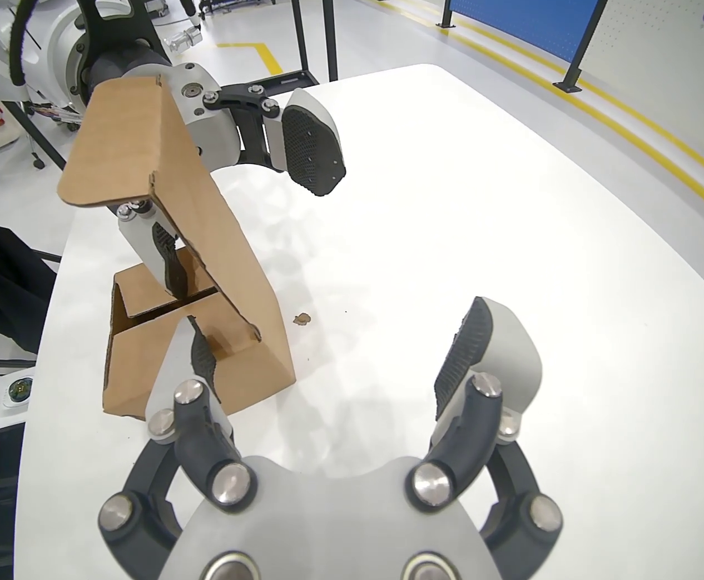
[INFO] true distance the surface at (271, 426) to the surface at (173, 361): 4 inches
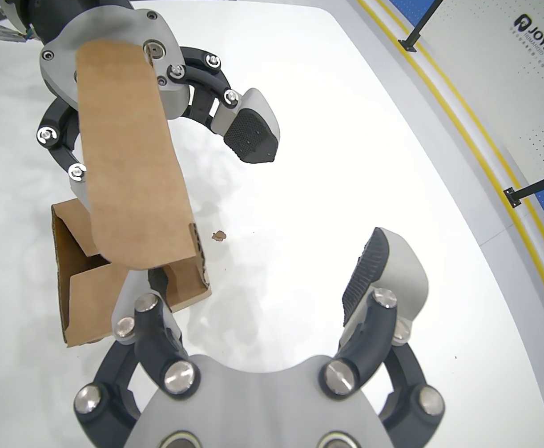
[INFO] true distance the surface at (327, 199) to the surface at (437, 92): 82 inches
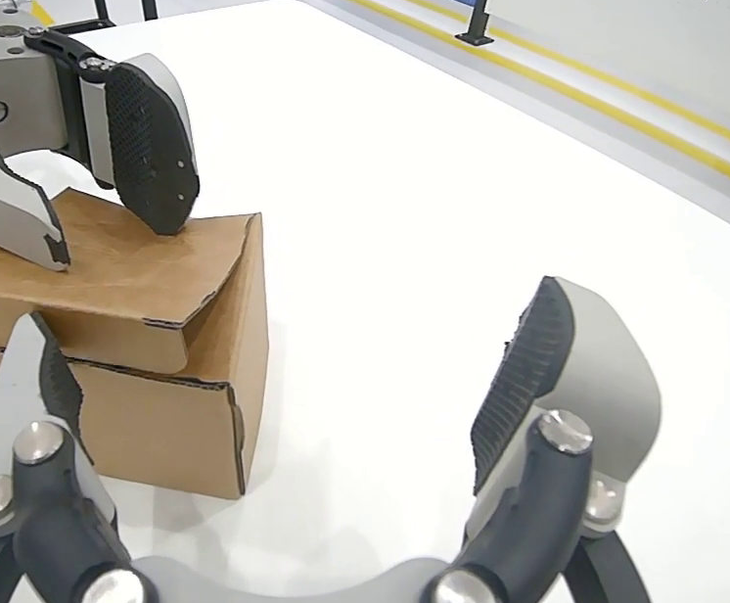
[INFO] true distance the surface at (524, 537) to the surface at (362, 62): 19 inches
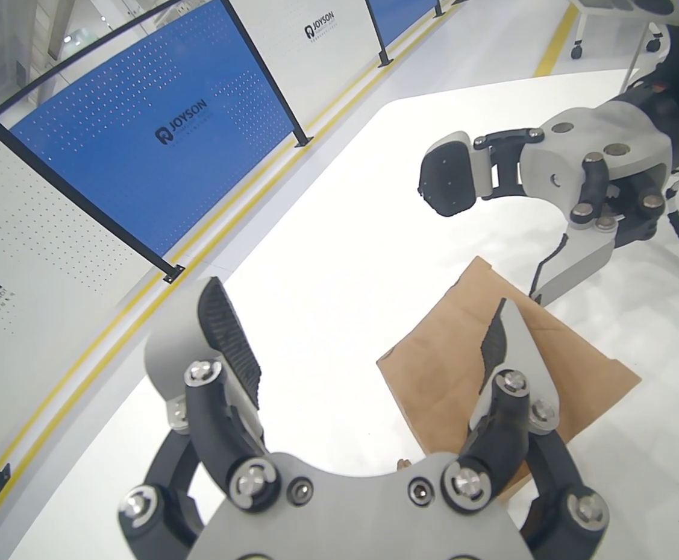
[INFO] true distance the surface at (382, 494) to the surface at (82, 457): 18 inches
